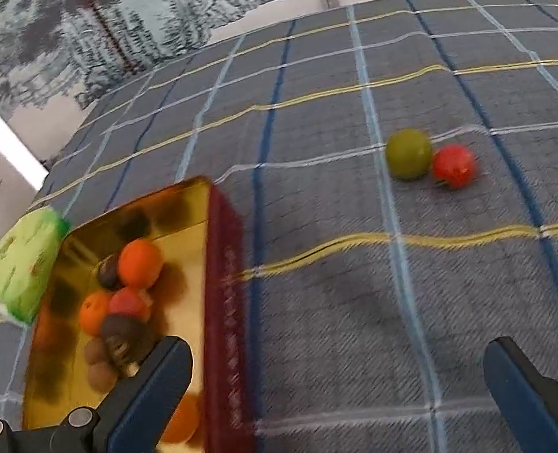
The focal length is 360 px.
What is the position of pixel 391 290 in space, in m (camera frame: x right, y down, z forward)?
(0.067, 0.039, 0.207)

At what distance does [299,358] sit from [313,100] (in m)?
0.276

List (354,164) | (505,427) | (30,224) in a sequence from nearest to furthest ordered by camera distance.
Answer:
(505,427)
(354,164)
(30,224)

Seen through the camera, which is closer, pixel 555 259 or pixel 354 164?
pixel 555 259

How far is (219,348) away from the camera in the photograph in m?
0.187

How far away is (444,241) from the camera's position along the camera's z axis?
0.214 metres

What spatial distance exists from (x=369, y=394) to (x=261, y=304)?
0.096 metres

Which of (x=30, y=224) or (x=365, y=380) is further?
(x=30, y=224)

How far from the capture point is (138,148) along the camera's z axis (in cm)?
46.6

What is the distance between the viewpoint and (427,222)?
0.227 meters

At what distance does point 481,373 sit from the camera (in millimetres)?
156

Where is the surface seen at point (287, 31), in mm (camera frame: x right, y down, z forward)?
(4, -336, 558)

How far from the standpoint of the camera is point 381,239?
0.232 meters

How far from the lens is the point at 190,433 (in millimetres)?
184

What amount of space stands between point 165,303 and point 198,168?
156mm

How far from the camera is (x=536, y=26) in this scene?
34.7cm

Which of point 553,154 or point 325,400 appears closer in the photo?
point 325,400

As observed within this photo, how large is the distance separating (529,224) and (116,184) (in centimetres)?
44.2

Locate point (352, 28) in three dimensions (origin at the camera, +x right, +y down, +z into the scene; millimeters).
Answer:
(102, -304, 481)

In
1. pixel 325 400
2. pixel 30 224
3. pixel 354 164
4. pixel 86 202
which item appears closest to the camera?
pixel 325 400

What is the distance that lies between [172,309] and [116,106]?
21.14 inches

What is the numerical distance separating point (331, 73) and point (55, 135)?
35.61 inches

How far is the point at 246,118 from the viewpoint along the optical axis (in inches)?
15.68
